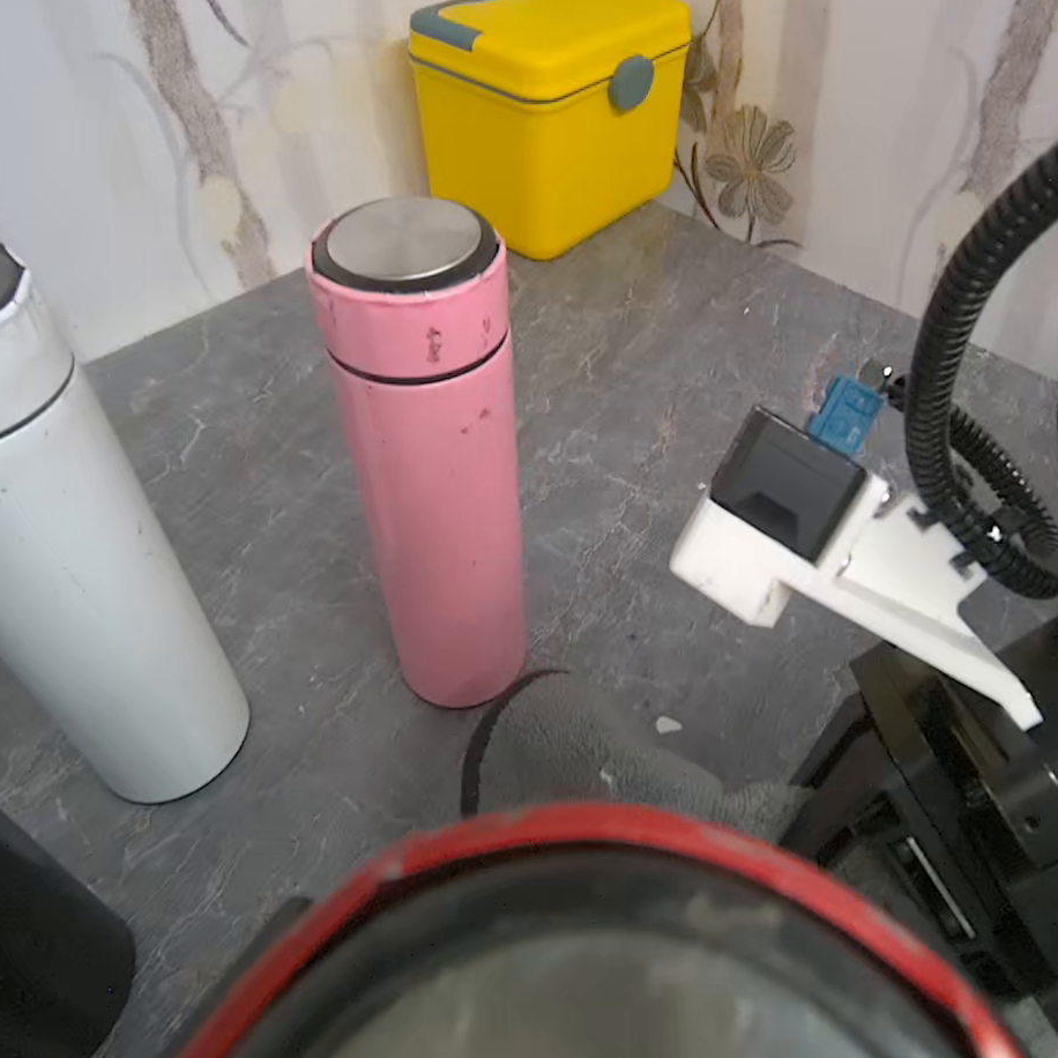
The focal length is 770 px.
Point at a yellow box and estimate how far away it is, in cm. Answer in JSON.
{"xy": [552, 61], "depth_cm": 57.7}
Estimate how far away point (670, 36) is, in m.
0.667
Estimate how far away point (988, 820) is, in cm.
17.3
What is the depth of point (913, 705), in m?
0.199
